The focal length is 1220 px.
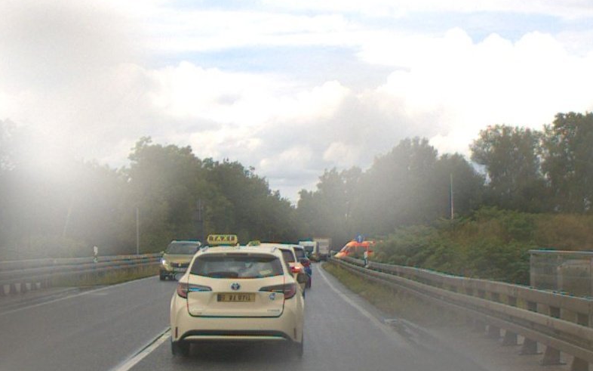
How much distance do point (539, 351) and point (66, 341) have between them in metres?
7.35

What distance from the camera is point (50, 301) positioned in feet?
97.3

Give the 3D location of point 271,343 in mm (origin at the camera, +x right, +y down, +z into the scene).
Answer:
(-309, 1904, 15369)

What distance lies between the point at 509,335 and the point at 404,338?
303cm

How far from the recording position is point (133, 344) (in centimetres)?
1805

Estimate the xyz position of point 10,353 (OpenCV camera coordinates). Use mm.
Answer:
(-3793, 2132, 16122)

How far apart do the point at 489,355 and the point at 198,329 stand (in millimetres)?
3742

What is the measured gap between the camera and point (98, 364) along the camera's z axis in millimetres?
14872

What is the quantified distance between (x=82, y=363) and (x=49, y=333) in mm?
5188

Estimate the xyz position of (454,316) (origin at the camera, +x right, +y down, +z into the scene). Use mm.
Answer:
(2981, 2352, 22915)

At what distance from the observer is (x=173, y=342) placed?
50.0 feet

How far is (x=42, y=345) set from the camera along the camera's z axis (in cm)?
1780

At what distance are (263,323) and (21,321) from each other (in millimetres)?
8872

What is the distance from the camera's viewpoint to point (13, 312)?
2558cm

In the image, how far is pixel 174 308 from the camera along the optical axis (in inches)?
609

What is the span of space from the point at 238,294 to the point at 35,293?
724 inches

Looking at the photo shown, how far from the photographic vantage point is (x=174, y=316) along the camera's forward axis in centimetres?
1517

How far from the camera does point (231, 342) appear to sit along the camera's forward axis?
49.5 feet
